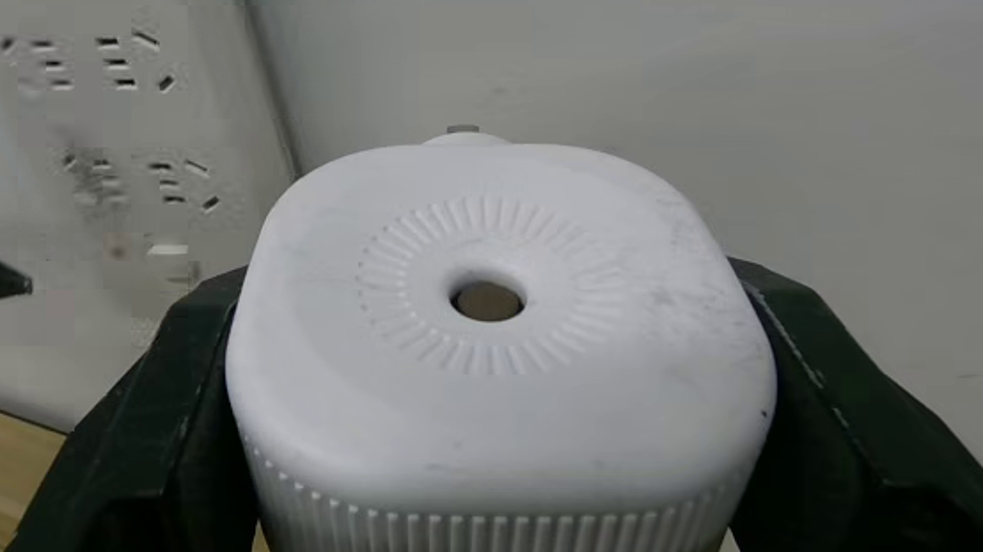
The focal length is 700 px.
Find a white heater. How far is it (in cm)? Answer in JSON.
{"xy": [499, 368], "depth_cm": 6.5}
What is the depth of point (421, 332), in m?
0.069
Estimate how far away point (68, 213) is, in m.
0.277
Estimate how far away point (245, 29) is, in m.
0.196
